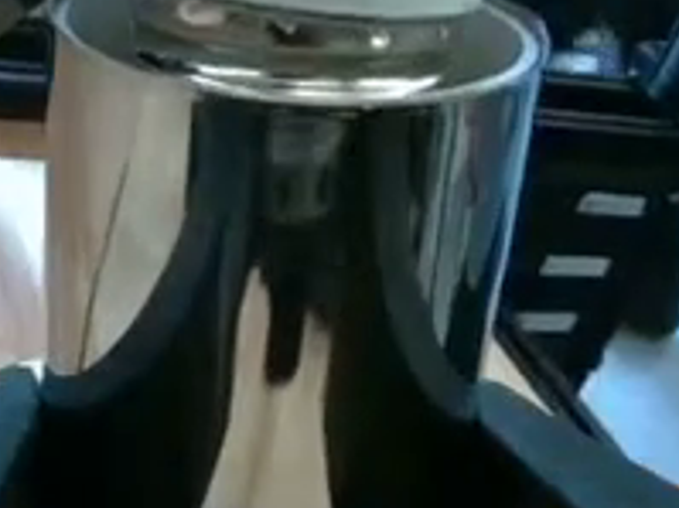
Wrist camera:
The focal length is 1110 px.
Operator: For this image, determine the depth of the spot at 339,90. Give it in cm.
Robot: ~7.6cm
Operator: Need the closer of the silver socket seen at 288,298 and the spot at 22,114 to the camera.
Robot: the silver socket seen at 288,298
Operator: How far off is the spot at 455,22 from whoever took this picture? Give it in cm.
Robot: ~8.4cm
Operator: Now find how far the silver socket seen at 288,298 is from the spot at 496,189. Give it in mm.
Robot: ~18mm
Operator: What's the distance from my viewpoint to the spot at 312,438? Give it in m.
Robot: ~0.085m
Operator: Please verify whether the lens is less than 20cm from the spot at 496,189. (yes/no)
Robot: yes
